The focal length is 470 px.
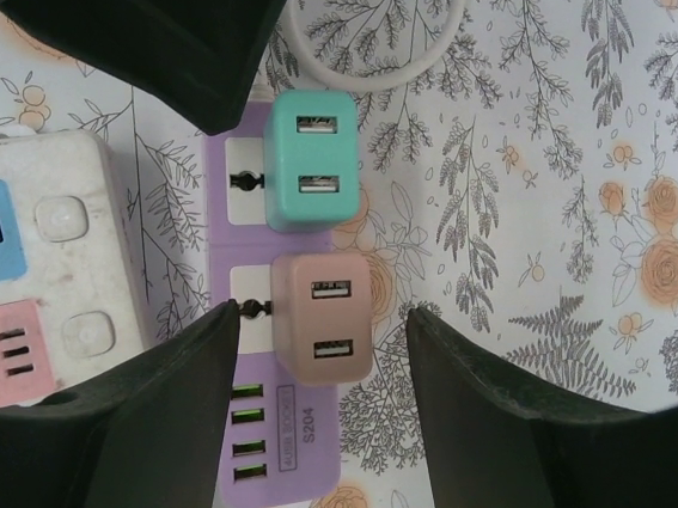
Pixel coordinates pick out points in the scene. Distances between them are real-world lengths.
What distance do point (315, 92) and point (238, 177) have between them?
2.08 inches

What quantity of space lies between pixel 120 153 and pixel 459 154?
0.528ft

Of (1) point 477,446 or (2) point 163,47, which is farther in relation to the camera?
(2) point 163,47

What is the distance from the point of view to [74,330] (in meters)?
0.161

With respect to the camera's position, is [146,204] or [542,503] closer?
[542,503]

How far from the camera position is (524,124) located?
0.831 ft

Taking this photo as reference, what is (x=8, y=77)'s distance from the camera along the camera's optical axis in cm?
18.3

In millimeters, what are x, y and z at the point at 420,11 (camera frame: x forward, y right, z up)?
(236, 41, 122)

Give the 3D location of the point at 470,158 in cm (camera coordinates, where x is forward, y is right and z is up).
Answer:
(24.4, 6.8, 4.9)

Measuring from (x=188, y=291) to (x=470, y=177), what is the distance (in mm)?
150

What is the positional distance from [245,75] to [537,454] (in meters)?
0.120

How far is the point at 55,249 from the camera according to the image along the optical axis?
16.1 centimetres

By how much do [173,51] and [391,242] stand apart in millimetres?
137

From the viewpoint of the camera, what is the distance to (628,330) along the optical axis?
272mm

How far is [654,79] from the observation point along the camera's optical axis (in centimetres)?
28.0

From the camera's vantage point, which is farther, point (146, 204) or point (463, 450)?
point (146, 204)

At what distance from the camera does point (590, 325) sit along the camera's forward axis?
10.42 inches

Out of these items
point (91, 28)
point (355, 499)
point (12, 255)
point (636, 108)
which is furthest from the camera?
point (636, 108)

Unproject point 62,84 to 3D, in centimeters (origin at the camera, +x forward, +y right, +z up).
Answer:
(18.9, -11.4, 7.0)

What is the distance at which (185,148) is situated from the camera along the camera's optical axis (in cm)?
20.3

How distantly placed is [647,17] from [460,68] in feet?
0.431

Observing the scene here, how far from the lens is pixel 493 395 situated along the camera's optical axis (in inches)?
3.09

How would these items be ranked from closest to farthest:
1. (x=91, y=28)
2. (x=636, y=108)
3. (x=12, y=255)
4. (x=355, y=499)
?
(x=91, y=28) < (x=12, y=255) < (x=355, y=499) < (x=636, y=108)
